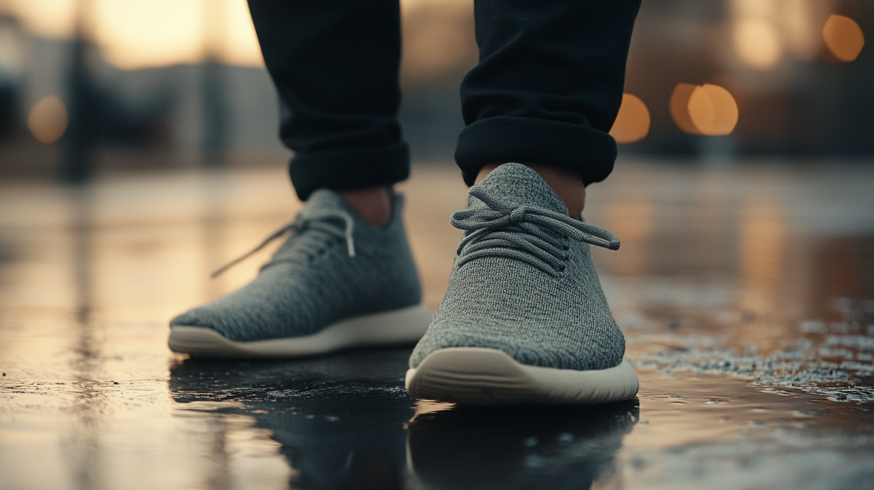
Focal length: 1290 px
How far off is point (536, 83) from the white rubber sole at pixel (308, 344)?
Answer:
They're about 31.0 cm apart.
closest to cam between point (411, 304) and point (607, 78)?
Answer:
That would be point (607, 78).
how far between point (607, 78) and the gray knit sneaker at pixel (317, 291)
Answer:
Straight line: 32.4 cm.
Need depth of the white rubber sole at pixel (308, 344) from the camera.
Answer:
Roughly 111.1 cm from the viewpoint.
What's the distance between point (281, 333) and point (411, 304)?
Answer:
About 16.5 cm.
